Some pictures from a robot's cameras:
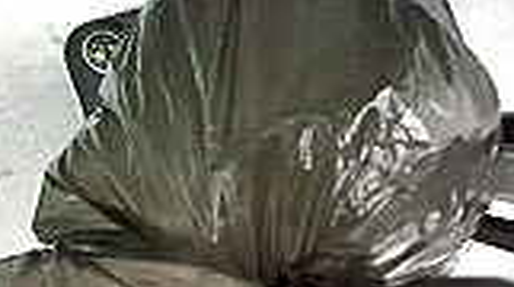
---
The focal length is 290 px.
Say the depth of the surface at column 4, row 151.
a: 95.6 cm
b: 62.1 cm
b
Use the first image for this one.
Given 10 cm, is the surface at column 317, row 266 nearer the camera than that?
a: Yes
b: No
b
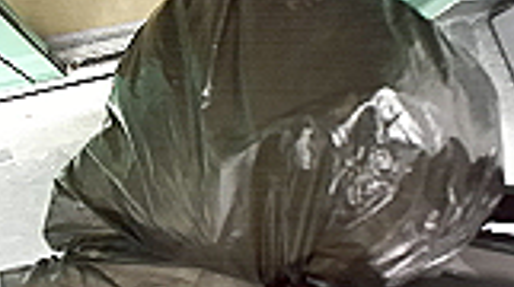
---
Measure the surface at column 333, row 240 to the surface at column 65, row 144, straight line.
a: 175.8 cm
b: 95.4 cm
b
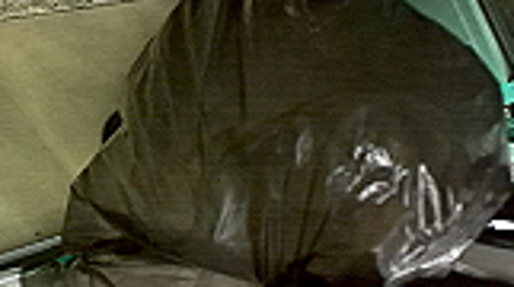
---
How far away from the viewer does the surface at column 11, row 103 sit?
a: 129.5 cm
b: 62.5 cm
b
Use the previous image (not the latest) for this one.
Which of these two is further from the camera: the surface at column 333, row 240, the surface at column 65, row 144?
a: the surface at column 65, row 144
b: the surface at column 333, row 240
a
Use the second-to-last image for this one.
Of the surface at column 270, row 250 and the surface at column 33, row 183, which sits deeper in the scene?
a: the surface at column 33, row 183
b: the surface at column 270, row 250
a
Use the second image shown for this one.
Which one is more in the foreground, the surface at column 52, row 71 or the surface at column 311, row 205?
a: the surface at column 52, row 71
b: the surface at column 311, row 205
b
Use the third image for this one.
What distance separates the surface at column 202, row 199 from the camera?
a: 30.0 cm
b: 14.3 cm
b
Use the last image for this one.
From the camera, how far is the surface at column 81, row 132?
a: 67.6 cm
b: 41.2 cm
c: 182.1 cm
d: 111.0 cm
a
